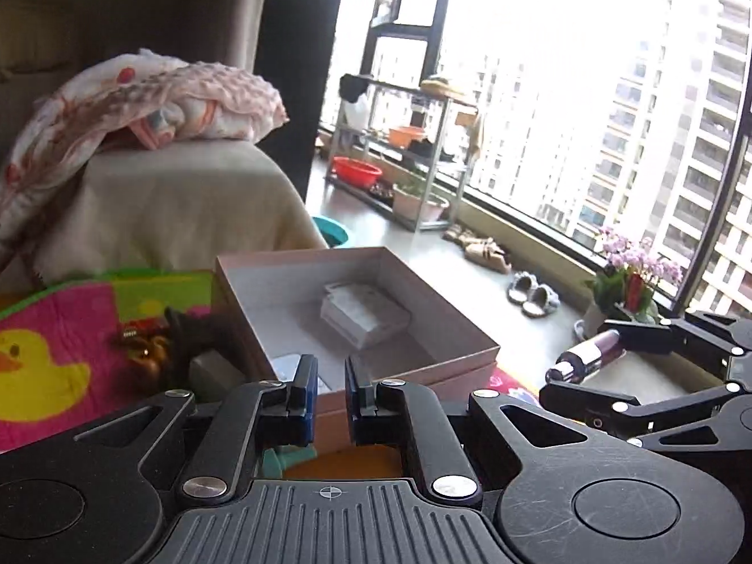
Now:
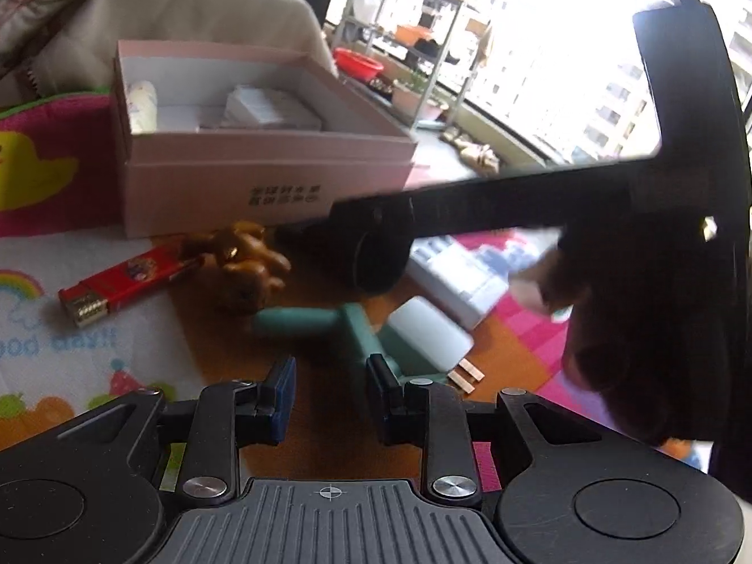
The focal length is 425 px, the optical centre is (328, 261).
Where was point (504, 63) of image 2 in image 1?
[497, 151]
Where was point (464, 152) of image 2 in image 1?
[469, 249]
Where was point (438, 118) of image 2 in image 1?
[440, 217]
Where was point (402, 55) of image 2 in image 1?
[398, 156]
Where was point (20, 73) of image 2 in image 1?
[25, 256]
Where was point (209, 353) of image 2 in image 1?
hidden
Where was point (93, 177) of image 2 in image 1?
[104, 386]
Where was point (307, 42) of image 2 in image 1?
[289, 212]
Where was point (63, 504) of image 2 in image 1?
on the gripper
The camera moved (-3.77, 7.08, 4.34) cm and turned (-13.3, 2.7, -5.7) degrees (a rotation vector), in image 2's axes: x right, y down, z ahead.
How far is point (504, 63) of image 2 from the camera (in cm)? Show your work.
Match in image 1: (497, 151)
Lens distortion: too large to triangulate
Estimated depth ≈ 213.4 cm
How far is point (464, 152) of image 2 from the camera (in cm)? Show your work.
Match in image 1: (469, 249)
Lens distortion: too large to triangulate
Estimated depth ≈ 203.1 cm
